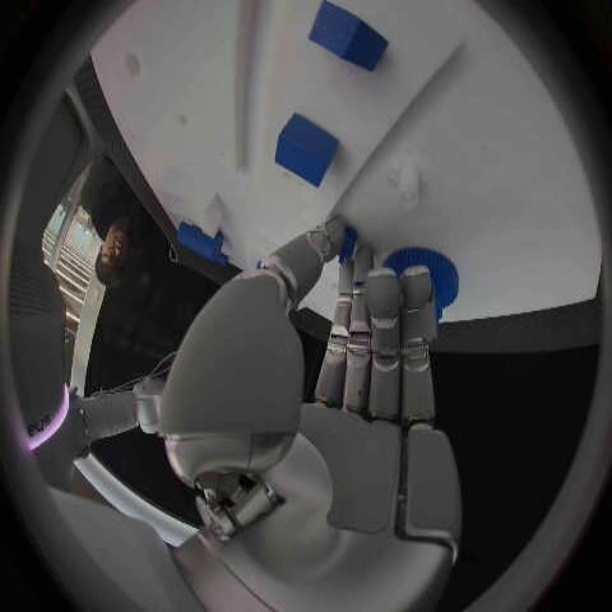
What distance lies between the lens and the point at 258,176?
0.102 m

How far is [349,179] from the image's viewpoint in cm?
7.5

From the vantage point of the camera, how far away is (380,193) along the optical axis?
81 mm

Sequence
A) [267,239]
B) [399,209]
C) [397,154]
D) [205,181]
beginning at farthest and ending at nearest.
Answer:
[267,239]
[205,181]
[399,209]
[397,154]

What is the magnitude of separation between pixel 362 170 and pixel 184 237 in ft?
0.719

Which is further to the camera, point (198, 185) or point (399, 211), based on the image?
point (198, 185)

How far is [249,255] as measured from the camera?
0.229 m

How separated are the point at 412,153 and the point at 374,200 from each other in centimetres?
3.3

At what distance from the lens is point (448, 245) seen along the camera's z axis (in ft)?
0.272

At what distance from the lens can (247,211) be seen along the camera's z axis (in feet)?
0.464

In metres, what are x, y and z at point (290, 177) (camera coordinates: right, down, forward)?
(-0.012, -0.061, 0.091)

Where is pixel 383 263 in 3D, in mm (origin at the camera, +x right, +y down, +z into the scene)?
(60, -28, 130)

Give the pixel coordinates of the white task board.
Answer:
(510, 190)

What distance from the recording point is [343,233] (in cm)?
10.9

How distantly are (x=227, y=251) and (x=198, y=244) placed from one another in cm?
6.8

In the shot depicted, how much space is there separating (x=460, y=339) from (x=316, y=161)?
0.265 metres

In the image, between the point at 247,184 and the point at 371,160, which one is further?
the point at 247,184

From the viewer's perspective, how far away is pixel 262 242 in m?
0.183
